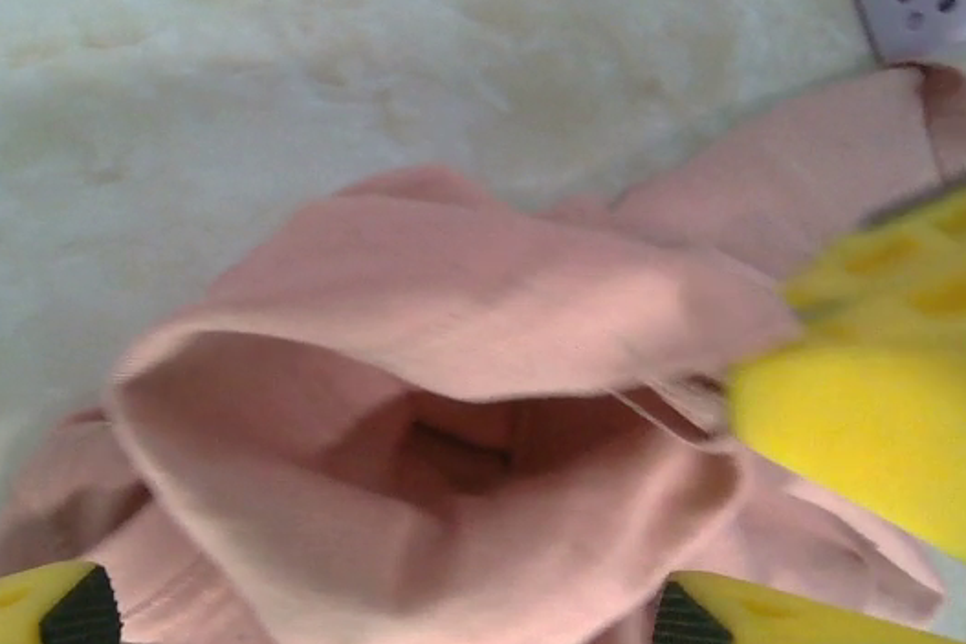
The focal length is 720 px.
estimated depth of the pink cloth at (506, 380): 10.4 centimeters
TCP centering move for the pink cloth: 1.8 centimeters right; 2.1 centimeters up
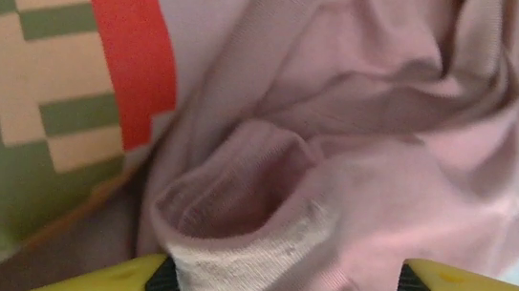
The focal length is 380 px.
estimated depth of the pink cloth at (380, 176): 11.8 centimeters
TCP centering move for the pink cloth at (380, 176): 2.9 centimeters right; 1.0 centimeters up
